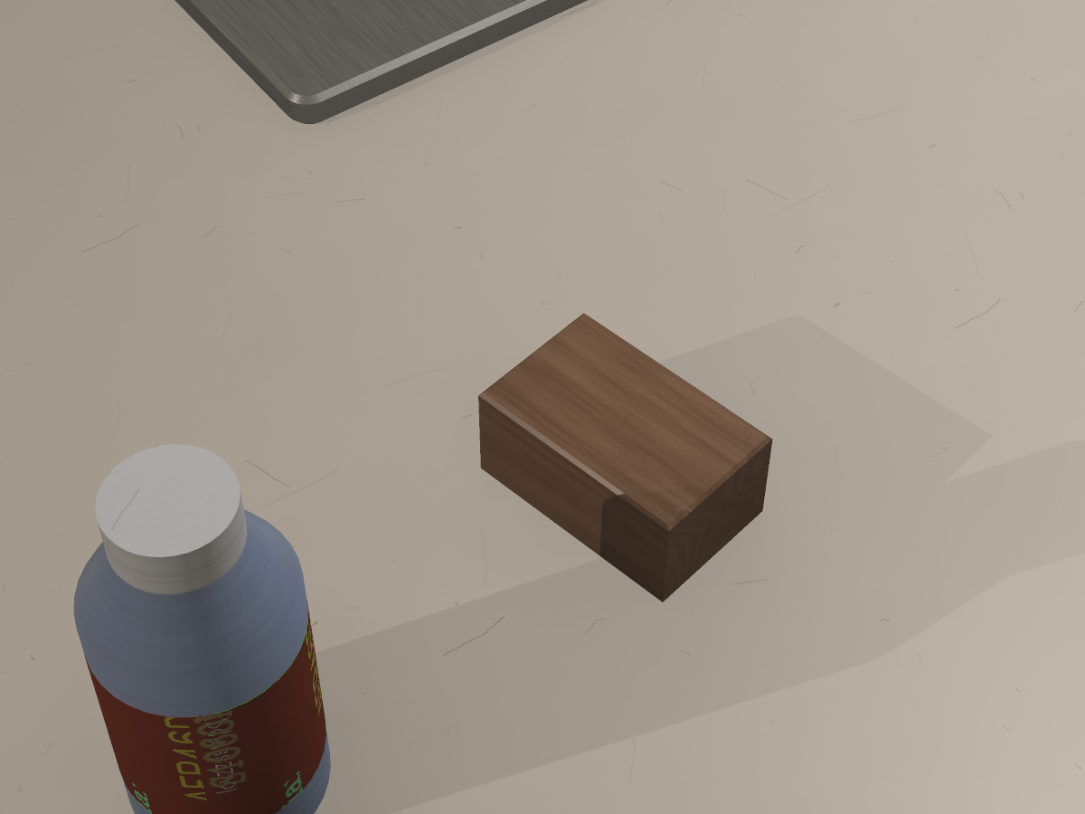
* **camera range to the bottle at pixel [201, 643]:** 41.7 centimeters
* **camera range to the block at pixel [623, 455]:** 51.8 centimeters
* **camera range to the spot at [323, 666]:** 51.4 centimeters
